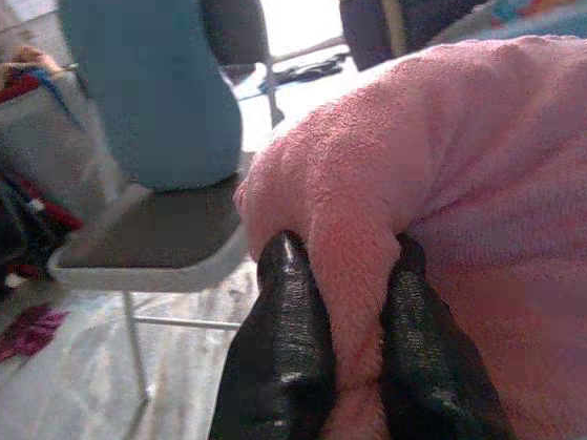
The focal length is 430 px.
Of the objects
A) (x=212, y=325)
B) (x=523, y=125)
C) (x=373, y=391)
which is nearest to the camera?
(x=373, y=391)

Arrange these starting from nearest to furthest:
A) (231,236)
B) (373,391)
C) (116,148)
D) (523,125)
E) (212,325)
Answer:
(373,391) < (523,125) < (231,236) < (116,148) < (212,325)

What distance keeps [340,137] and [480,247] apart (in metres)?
0.045

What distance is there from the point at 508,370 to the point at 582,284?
0.028 meters

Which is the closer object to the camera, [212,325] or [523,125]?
[523,125]

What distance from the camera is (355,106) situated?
0.305 ft

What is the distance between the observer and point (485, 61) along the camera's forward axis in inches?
4.29

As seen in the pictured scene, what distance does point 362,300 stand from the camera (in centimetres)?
6.4

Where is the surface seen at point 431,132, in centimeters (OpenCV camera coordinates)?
(3.1, -1.9, 9.4)

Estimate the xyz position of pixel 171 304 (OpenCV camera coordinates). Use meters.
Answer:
(-0.335, 0.234, 1.186)

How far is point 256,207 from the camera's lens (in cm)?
9.5

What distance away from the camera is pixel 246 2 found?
683 millimetres

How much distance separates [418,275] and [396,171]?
0.023 metres

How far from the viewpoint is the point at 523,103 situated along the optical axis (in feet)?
0.354

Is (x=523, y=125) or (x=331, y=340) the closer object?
(x=331, y=340)

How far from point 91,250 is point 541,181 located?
30.79 inches

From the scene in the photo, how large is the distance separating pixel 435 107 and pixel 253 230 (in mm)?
50

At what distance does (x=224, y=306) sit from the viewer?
111.2 centimetres

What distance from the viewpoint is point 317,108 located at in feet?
0.321

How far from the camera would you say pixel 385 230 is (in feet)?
0.236

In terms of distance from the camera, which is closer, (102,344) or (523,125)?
(523,125)

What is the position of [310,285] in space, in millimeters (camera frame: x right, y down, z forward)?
(3, 10, 67)

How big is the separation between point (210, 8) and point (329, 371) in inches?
30.00
